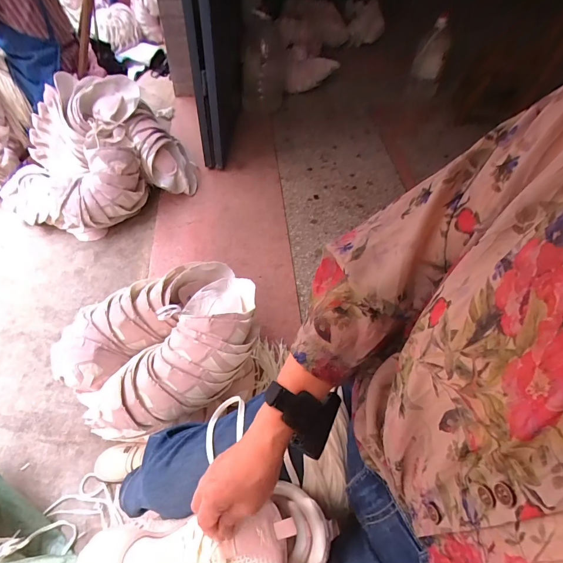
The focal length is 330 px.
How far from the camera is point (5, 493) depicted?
0.673 metres

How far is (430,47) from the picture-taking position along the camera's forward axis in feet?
6.031

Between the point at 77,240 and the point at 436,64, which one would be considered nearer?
the point at 77,240

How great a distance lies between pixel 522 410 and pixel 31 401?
1.119 meters

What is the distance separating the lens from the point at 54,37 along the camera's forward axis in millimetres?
1258

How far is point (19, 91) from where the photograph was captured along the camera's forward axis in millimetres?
1280

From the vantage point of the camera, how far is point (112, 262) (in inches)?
47.19

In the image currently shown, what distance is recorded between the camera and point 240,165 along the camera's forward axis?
1502 mm

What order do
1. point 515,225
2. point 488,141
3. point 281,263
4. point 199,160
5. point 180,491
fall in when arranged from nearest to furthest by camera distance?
point 515,225 → point 488,141 → point 180,491 → point 281,263 → point 199,160

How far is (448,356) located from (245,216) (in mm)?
1207

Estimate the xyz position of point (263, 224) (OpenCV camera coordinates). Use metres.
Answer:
(-0.075, -0.219, 1.318)

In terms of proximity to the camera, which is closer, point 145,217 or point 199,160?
point 145,217

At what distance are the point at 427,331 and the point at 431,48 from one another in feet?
6.993

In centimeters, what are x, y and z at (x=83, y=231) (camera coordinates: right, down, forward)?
(-75.2, -18.4, 122.9)

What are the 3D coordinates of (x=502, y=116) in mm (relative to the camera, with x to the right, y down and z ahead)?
(1051, -780, 1707)

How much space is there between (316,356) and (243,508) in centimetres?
15.8

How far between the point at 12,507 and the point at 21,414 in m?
0.256

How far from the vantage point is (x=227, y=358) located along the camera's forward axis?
2.265 feet

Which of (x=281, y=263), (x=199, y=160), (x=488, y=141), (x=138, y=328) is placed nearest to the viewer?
(x=488, y=141)

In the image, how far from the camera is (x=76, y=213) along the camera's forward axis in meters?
1.126

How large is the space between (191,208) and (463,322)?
1266 mm

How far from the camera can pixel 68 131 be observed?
1158mm

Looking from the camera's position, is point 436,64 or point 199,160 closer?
point 199,160
